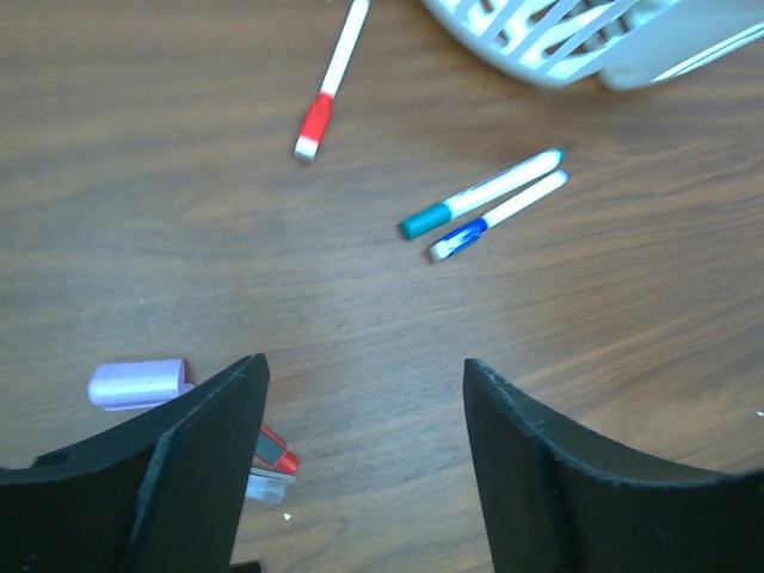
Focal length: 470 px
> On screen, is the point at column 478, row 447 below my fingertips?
yes
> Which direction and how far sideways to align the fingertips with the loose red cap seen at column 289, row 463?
left: 45 millimetres
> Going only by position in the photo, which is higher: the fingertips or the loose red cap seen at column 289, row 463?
the fingertips
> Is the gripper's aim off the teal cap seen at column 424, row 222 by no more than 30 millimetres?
no
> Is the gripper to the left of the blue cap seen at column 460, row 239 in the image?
yes
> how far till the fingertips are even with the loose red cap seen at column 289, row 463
approx. 15 millimetres
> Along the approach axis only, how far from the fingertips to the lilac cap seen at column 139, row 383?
approx. 32 millimetres
